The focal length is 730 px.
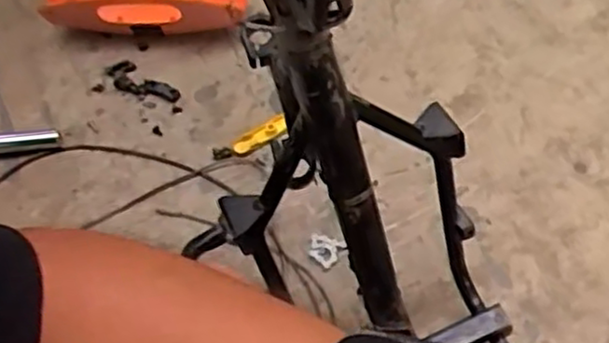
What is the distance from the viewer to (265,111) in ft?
3.35

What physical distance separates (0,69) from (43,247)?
2.581ft

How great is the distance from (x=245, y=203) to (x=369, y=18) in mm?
501

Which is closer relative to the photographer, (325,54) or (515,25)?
(325,54)

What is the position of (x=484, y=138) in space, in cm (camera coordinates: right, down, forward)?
(24.6, -4.5, 99.7)

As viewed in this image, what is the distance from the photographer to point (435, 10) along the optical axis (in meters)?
1.09

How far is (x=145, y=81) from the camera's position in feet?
3.35

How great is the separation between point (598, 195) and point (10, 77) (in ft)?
2.67

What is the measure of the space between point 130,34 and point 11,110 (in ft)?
0.63

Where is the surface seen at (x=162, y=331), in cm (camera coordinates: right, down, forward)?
(-5.9, 6.6, 30.7)

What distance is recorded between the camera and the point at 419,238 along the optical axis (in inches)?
36.38

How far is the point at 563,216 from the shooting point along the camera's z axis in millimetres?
936

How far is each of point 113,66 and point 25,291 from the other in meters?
0.74

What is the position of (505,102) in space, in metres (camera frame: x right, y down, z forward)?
(0.282, -0.096, 1.020)

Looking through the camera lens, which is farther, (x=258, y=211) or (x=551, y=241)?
(x=551, y=241)

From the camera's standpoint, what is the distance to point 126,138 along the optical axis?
1.00 meters

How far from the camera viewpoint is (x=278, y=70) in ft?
2.10

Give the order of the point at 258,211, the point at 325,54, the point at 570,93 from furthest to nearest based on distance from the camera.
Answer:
the point at 570,93, the point at 258,211, the point at 325,54

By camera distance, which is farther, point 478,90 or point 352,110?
point 478,90

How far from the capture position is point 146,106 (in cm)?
101.1

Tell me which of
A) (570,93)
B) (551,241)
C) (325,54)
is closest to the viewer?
(325,54)

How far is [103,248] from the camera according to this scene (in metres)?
0.34

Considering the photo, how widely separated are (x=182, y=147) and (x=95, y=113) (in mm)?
130
